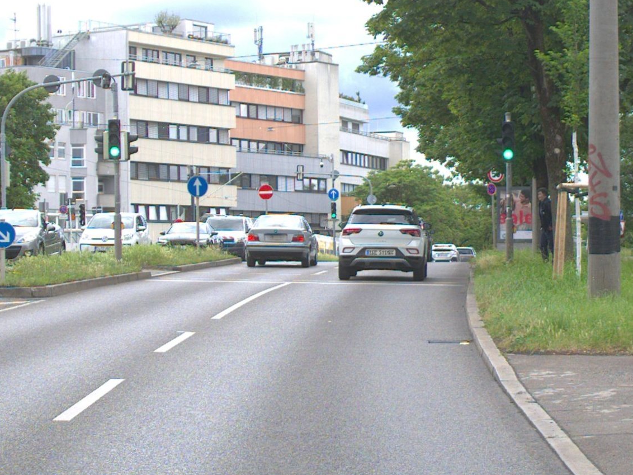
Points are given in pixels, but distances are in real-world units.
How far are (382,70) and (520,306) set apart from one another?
22.3 m

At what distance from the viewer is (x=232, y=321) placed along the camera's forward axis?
2432 centimetres

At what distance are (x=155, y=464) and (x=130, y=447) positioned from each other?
0.56 m

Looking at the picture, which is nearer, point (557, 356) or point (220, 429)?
point (220, 429)

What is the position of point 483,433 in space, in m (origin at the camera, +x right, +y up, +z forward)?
(1.12, -1.30, 12.88)

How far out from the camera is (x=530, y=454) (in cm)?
1184

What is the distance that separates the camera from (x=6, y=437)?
1208 cm

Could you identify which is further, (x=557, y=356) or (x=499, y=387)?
(x=557, y=356)

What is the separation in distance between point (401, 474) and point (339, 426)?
7.52 ft

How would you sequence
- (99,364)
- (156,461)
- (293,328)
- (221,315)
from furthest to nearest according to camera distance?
(221,315)
(293,328)
(99,364)
(156,461)

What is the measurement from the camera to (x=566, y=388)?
15606 millimetres

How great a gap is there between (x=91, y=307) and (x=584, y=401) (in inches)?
521

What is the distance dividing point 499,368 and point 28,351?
15.2 feet

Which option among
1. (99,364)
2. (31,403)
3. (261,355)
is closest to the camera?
(31,403)

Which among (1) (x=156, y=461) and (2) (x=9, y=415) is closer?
(1) (x=156, y=461)

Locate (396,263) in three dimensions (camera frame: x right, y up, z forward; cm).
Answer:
(161, -52, 3850)

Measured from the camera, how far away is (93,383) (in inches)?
617

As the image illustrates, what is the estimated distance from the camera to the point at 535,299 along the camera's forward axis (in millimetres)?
24528

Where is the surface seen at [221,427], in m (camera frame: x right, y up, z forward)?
(-0.64, -1.27, 12.88)

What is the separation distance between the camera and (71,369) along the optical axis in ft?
55.3

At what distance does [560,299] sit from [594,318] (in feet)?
15.2

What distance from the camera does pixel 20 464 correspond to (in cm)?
1085

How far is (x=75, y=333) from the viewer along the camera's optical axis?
21379 mm
